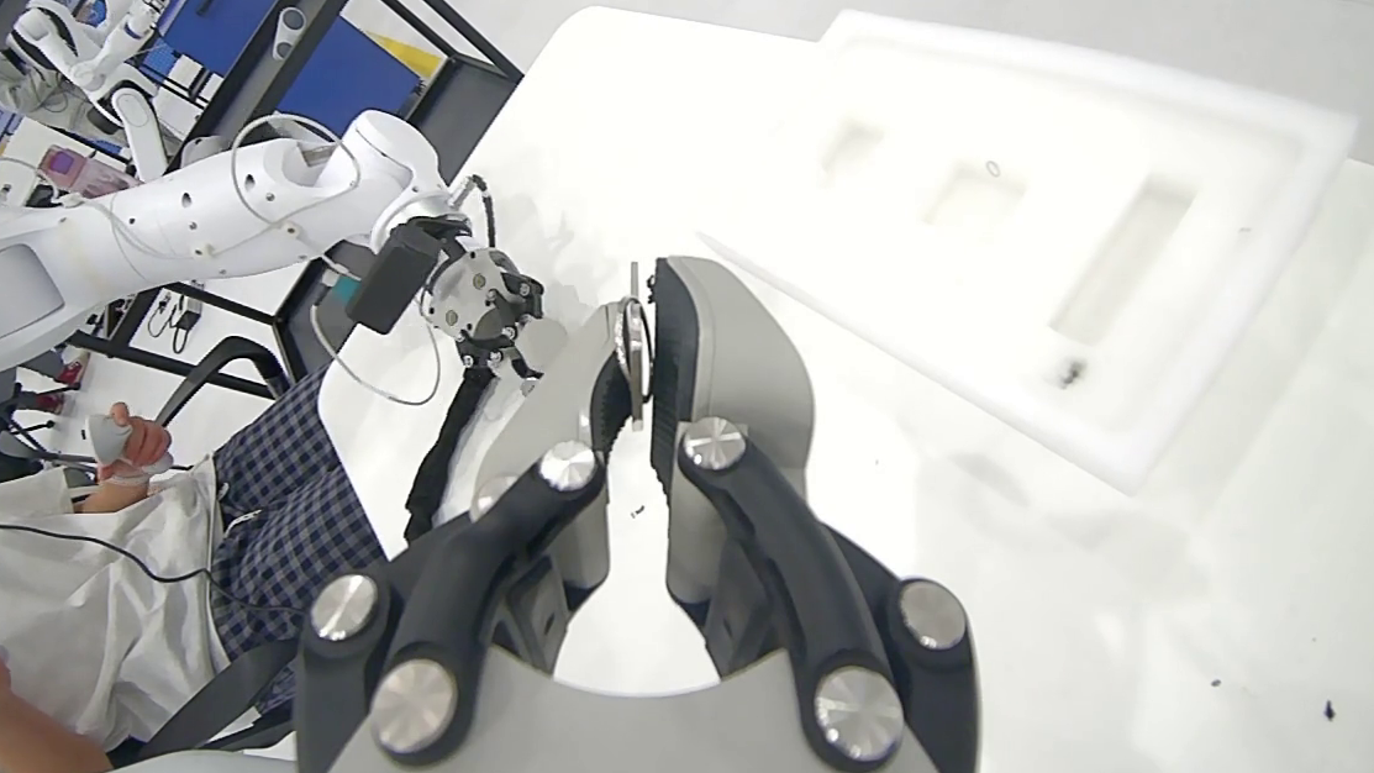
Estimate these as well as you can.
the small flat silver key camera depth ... 0.113 metres
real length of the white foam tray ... 0.303 metres
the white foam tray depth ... 0.303 metres
